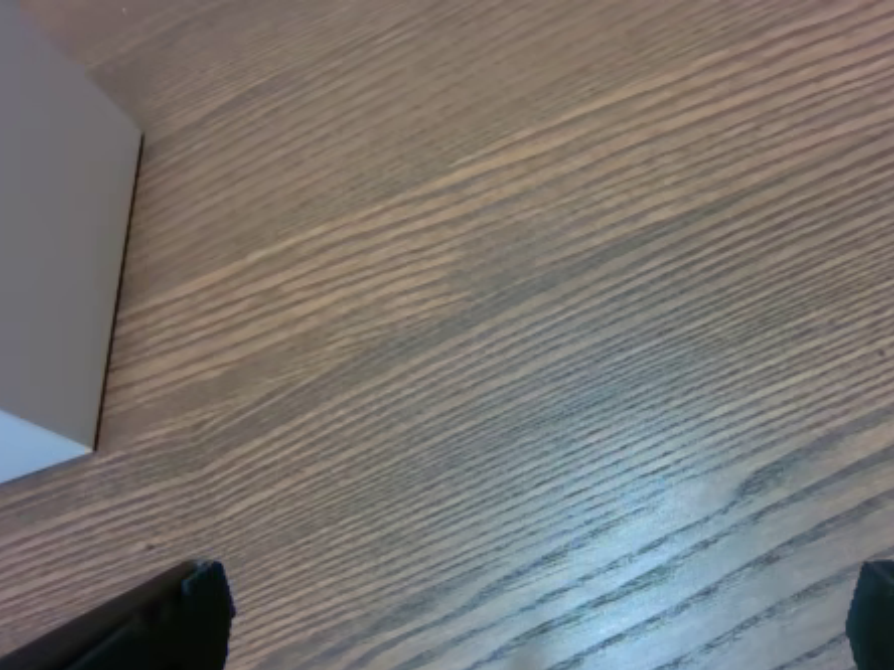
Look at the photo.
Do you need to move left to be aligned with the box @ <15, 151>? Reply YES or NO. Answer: YES
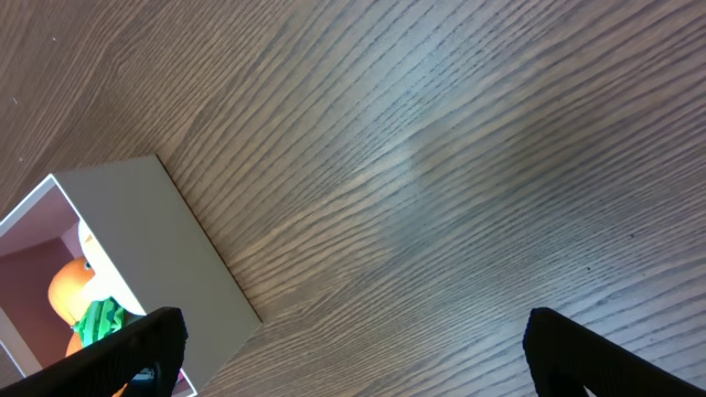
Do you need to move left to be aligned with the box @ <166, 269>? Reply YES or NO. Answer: YES
